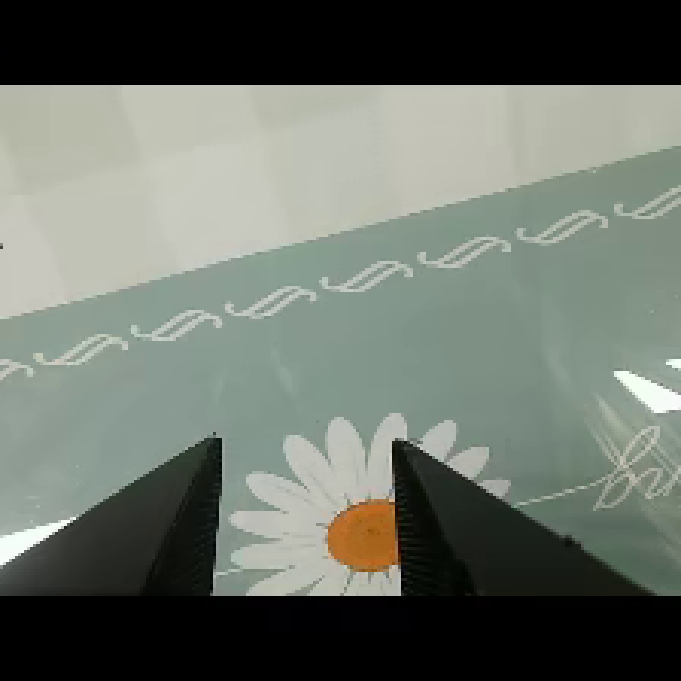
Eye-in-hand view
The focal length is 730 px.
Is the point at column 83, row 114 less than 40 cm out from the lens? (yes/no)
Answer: Yes
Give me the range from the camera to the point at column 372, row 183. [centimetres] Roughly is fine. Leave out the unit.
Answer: 24
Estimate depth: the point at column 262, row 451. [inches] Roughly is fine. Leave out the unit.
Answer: 11
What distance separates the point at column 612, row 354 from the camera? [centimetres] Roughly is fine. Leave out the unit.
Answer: 27
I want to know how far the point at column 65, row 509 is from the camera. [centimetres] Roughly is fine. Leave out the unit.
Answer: 29
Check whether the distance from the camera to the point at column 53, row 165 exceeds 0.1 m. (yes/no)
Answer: Yes
